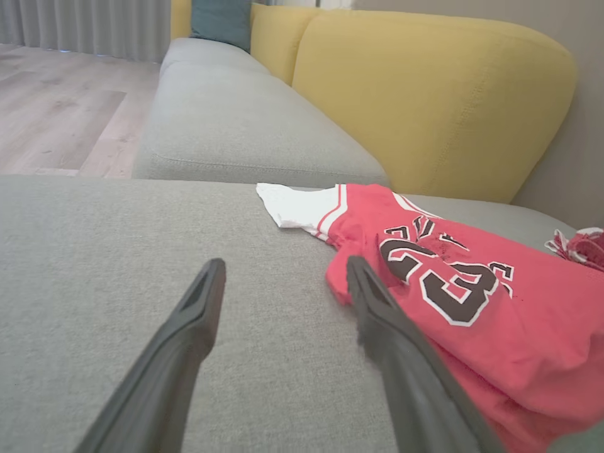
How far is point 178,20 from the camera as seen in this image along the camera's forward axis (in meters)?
2.31

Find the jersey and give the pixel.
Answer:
(511, 296)

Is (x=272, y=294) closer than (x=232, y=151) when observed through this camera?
Yes

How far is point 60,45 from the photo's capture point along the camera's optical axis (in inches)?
109.54

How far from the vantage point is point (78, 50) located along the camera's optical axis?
2.85 m

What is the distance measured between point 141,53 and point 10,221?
356.6cm

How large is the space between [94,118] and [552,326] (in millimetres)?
1908

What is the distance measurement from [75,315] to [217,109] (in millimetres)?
652

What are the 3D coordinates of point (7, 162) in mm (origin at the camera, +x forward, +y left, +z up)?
(1011, 1050, 233)

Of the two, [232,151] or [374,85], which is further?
[374,85]

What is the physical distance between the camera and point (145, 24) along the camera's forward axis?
9.672 feet

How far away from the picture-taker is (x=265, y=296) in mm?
256

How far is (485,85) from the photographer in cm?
61.5

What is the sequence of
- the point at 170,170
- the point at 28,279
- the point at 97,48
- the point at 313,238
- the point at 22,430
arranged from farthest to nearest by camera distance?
the point at 97,48, the point at 170,170, the point at 313,238, the point at 28,279, the point at 22,430

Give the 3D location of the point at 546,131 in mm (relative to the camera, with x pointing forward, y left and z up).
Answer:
(702, -543, 211)

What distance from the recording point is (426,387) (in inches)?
2.43

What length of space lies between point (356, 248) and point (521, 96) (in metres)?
0.58

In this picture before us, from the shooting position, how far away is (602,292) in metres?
0.23
